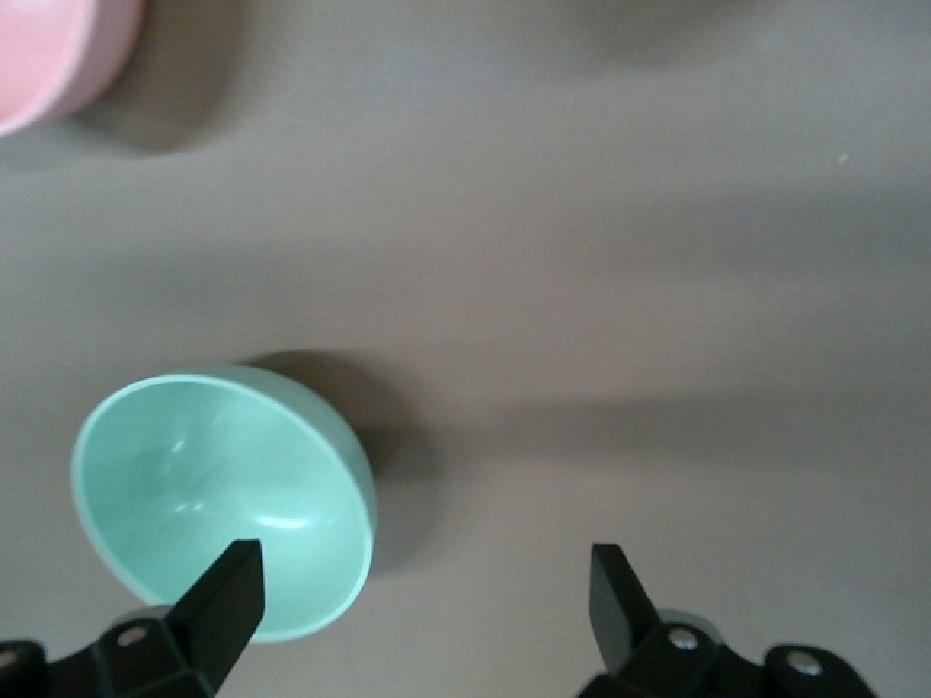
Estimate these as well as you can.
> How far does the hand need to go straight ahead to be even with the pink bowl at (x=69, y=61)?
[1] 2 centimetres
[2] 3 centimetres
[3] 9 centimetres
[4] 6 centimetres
[2] 3 centimetres
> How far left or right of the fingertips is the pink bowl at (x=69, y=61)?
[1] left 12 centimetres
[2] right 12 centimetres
[1] left 12 centimetres
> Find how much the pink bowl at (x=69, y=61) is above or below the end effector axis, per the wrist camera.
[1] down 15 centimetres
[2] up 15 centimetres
[2] up 15 centimetres
